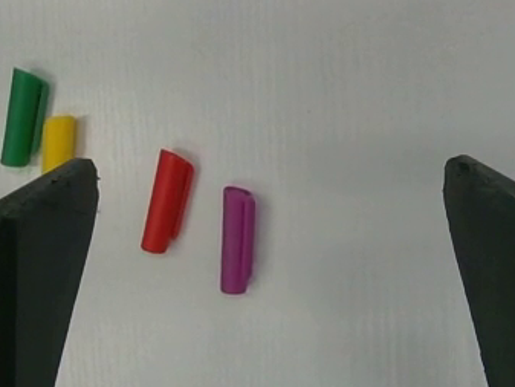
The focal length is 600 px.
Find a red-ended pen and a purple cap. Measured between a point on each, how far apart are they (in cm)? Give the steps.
Red-ended pen: at (173, 181), depth ≈ 24.3 cm
Purple cap: at (237, 201), depth ≈ 23.8 cm
Offset in the image plane ≈ 2.7 cm
Depth offset = 24.3 - 23.8 = 0.5 cm
Total distance = √(offset in the image plane² + depth offset²) = √(2.7² + 0.5²) = 2.7 cm
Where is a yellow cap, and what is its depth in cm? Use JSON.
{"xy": [60, 127], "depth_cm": 25.1}
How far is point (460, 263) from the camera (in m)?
0.139
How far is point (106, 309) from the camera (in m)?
0.253
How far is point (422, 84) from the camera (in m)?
0.237
